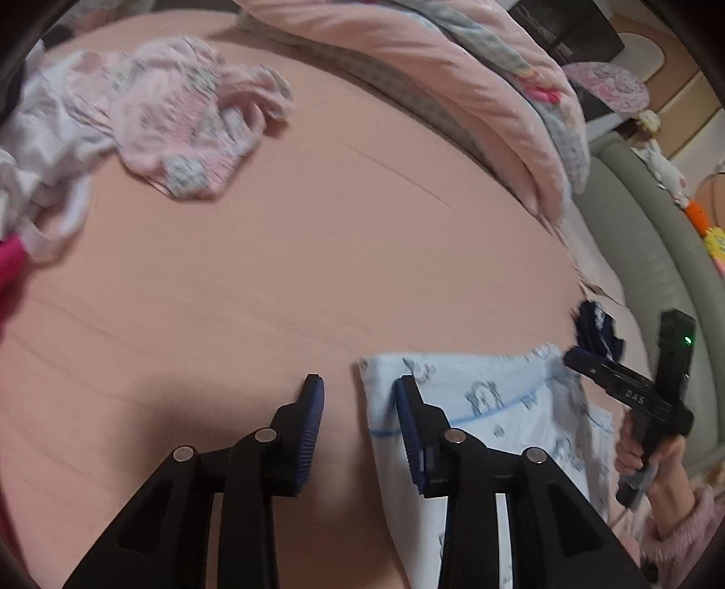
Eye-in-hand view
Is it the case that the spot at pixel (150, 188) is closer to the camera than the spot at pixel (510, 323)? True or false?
True.

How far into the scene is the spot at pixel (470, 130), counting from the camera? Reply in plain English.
The camera is separated from the spot at pixel (470, 130) by 45.8 cm.

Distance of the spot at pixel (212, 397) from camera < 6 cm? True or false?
False.

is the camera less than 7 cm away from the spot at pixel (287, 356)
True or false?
False.

